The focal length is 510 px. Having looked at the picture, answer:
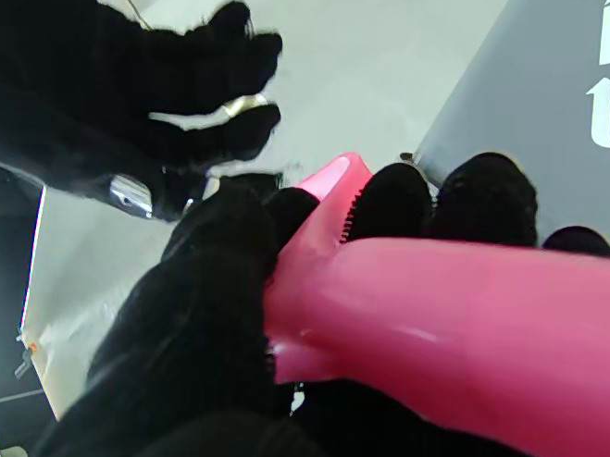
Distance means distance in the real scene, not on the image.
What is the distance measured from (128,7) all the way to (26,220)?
12.335ft

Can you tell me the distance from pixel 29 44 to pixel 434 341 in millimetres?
189

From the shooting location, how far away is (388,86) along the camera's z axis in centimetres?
63.8

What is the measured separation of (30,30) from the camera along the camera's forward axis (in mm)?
193

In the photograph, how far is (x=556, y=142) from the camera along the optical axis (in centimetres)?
24.4

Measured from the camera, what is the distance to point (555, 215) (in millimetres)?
238

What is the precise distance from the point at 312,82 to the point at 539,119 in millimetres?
521

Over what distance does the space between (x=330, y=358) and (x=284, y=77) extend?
732 millimetres

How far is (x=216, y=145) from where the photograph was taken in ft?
0.70

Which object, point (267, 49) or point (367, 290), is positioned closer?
point (367, 290)

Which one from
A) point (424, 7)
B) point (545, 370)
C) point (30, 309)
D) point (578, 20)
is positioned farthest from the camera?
point (30, 309)

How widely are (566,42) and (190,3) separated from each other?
2.388 feet

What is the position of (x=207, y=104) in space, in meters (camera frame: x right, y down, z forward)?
(-0.043, -0.055, 0.222)

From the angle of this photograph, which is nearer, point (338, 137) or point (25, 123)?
point (25, 123)

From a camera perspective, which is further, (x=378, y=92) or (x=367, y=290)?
(x=378, y=92)

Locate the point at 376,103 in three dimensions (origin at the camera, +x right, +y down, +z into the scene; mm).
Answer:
(92, -162, 651)

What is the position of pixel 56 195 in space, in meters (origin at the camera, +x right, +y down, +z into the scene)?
(-0.545, -0.073, 1.109)

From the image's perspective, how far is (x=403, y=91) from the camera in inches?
24.46

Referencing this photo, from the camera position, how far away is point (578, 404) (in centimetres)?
7.2

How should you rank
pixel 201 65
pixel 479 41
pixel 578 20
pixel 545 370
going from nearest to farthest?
pixel 545 370 → pixel 201 65 → pixel 578 20 → pixel 479 41

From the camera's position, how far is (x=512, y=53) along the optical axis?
27.2 centimetres

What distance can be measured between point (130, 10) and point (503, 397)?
0.97 m

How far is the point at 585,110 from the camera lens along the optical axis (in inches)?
9.24
